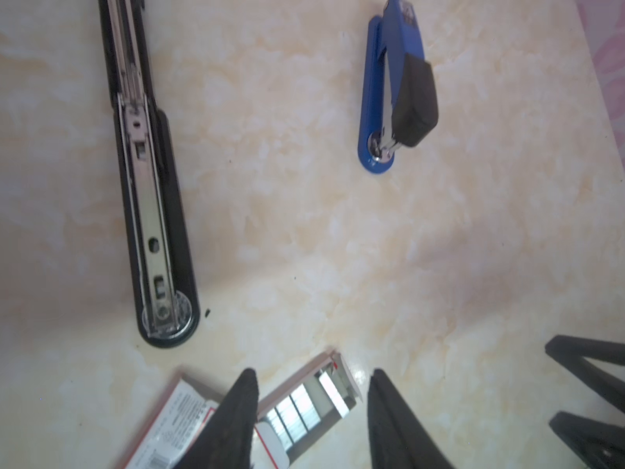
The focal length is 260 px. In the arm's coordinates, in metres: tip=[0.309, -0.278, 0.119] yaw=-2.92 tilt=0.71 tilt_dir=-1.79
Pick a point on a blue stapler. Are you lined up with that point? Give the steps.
Blue stapler: pixel (400, 108)
Going straight down, the gripper lands at: (256, 332)
Offset right in the image: about 0.094 m
Offset up in the image: about 0.157 m
Image right, in the arm's axes = (cos(yaw), sin(yaw)) = (cos(-2.92), sin(-2.92)) = (-0.976, -0.220)
Image up, in the arm's axes = (-sin(yaw), cos(yaw)) = (0.220, -0.976)
Move = offset right * image right + offset up * image up = 0.094 * (-0.976, -0.220) + 0.157 * (0.220, -0.976) = (-0.057, -0.174) m
New position = tip + move = (0.309, -0.278) + (-0.057, -0.174) = (0.252, -0.452) m
Length of the move = sqrt((-0.057)^2 + (-0.174)^2) = 0.183 m
Lined up (within 0.02 m)? 0.183 >= 0.02, so no
